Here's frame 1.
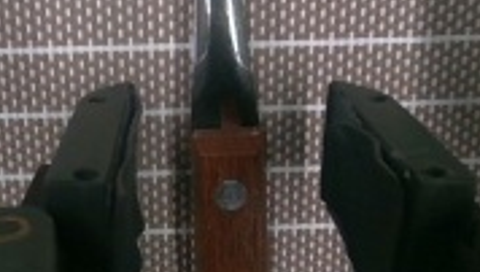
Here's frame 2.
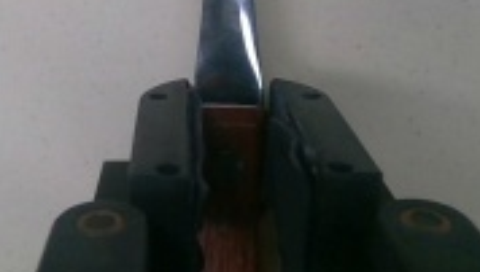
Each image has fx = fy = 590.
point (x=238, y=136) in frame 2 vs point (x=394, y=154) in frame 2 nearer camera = Point (x=238, y=136) in frame 2
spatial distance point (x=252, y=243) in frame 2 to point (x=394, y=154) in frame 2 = 3.7 cm
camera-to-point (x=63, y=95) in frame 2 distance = 12.9 cm
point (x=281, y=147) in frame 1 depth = 11.9 cm
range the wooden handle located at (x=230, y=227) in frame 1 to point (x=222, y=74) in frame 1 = 2.9 cm
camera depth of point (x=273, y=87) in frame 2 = 9.6 cm
